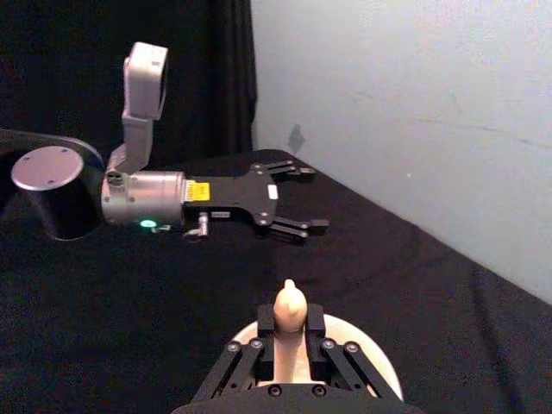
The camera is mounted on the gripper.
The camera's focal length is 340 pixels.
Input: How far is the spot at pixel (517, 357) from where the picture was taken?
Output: 33.6 cm
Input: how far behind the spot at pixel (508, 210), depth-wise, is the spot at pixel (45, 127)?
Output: 37.3 cm
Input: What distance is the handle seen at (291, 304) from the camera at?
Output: 14.7 cm
